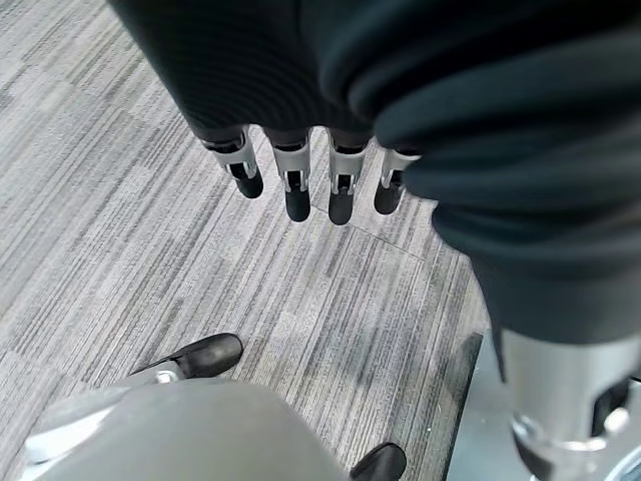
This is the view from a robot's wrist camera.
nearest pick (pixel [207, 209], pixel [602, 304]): Pixel [602, 304].
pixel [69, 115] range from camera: 20.5 in.
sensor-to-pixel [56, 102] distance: 20.5 in.
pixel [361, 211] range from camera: 24.4 in.
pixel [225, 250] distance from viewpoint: 21.1 in.
